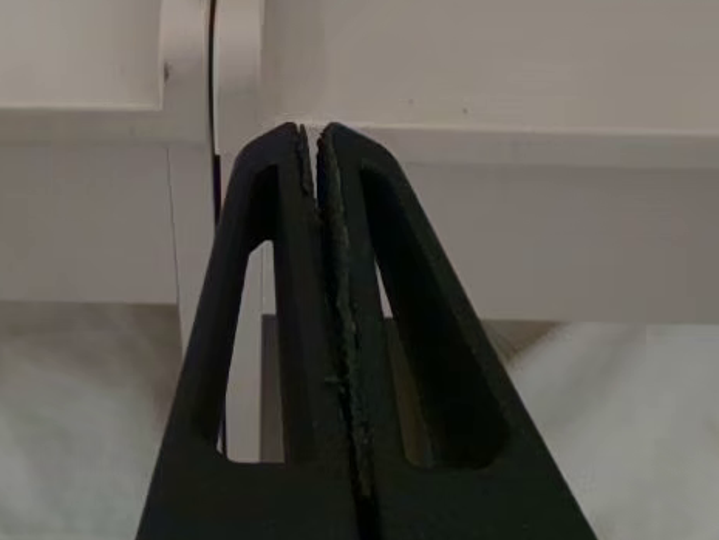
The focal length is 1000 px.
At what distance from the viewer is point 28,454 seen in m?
0.63

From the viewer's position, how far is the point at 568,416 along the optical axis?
1.975 feet

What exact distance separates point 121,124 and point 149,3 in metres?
0.06

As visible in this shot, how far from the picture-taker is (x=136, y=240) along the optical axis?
0.36 metres

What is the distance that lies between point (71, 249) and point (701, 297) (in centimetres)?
23.5

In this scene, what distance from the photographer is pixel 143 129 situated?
312 millimetres

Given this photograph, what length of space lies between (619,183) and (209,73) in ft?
0.46

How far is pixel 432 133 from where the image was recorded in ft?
1.05

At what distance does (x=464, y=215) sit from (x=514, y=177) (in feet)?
0.07

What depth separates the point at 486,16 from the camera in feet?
1.18

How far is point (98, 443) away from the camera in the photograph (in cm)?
63.7

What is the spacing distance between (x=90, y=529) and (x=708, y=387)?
395 mm

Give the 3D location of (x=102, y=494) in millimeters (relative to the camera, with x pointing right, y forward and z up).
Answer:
(-171, 651, -147)

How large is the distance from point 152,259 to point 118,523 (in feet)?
1.14

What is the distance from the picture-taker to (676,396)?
60.3cm

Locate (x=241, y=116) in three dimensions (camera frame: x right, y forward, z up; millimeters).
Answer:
(-37, 307, 48)

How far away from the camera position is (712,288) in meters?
0.39

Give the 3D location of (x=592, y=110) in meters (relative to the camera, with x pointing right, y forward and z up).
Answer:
(0.073, 0.330, 0.052)
